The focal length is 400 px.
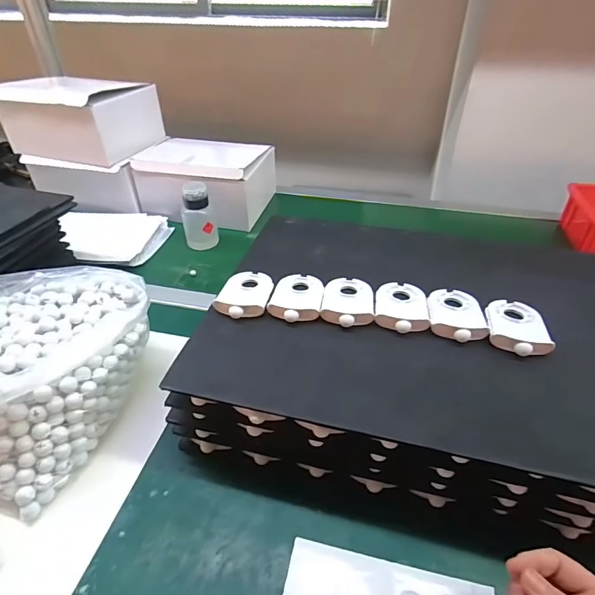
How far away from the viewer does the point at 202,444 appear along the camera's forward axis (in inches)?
17.15

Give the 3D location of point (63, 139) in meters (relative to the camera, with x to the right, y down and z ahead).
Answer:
(-0.461, -0.312, 0.787)

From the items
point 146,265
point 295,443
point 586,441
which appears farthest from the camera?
point 146,265

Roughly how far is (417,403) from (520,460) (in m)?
0.088

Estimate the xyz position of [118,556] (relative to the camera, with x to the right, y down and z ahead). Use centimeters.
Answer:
(-16.3, 23.5, 36.3)

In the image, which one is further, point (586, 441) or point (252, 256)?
point (252, 256)

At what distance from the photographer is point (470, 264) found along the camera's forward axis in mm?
537

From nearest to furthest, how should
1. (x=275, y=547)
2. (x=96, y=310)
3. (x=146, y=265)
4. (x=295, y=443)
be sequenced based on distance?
(x=275, y=547)
(x=295, y=443)
(x=96, y=310)
(x=146, y=265)

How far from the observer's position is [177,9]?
150.9cm

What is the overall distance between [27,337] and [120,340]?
0.307 ft

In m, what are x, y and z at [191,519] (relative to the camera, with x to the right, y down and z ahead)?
(-0.103, 0.216, 0.390)

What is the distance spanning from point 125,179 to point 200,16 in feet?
3.613

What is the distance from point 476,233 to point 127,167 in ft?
2.326

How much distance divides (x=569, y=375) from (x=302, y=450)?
0.270 m

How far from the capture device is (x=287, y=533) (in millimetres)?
379

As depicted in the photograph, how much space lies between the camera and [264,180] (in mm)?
860

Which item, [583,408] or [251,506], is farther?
[251,506]

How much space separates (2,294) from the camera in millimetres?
476

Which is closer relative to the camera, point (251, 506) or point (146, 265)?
point (251, 506)

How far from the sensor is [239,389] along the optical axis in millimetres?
382

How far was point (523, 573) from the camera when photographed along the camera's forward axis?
281 millimetres

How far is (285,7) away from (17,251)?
4.477 feet

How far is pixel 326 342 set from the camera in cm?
42.2
